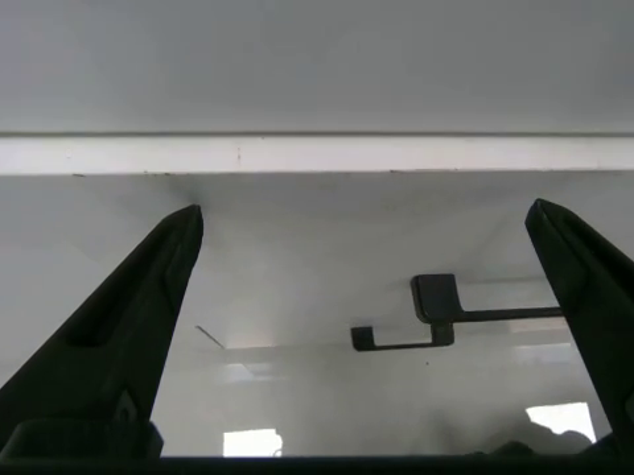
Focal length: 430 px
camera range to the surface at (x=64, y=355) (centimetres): 7.7
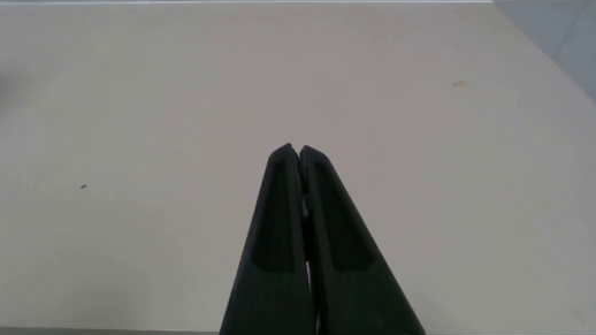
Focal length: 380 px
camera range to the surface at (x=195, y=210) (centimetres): 31.3
